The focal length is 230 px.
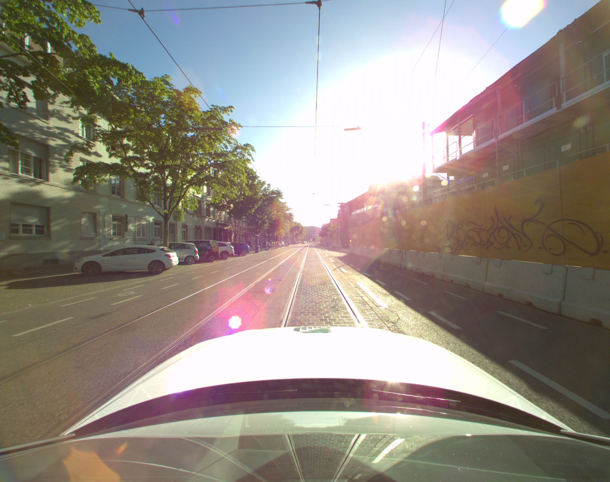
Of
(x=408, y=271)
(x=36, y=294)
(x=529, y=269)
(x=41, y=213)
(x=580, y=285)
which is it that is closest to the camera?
(x=580, y=285)

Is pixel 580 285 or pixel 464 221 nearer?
pixel 580 285

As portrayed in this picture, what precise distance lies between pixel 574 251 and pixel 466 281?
308 centimetres

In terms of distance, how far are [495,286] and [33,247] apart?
65.0 feet

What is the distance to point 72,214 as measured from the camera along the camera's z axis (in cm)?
1345

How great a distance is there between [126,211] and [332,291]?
18.5 meters

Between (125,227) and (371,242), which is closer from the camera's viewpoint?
(125,227)

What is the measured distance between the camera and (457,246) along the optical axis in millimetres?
7923

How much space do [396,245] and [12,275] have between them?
19.3 meters

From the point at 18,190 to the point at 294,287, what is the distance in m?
14.5

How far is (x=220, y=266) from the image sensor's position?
1538cm

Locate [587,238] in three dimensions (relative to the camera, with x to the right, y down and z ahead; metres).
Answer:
(5.20, -0.02, 4.26)

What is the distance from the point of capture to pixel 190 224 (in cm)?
2661

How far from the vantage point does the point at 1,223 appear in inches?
408

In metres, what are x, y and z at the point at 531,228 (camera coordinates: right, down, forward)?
(5.18, -0.25, 5.31)

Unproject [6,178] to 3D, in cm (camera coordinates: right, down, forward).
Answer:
(-1402, -281, 1055)

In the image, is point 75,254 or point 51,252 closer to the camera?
point 51,252

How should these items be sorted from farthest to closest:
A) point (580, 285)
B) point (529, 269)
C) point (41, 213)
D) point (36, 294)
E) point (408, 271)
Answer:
point (41, 213)
point (408, 271)
point (36, 294)
point (529, 269)
point (580, 285)

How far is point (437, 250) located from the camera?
9.25 metres

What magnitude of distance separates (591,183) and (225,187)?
1553cm

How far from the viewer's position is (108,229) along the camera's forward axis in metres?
15.8

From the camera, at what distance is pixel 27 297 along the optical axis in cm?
687

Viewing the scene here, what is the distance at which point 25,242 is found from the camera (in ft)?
36.9
